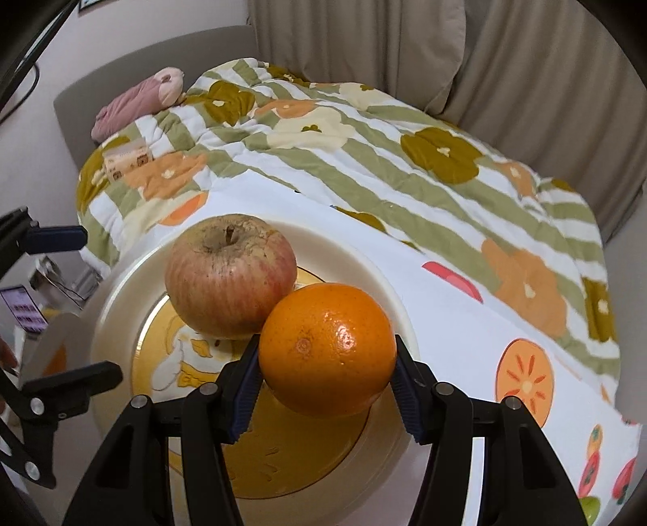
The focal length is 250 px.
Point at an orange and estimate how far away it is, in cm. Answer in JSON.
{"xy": [328, 350], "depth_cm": 8.2}
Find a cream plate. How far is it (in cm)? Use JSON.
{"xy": [117, 300], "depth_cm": 12.4}
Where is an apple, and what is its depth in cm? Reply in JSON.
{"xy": [231, 279], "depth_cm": 10.1}
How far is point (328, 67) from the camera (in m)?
0.942
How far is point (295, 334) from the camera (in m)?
0.087
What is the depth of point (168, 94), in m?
0.549
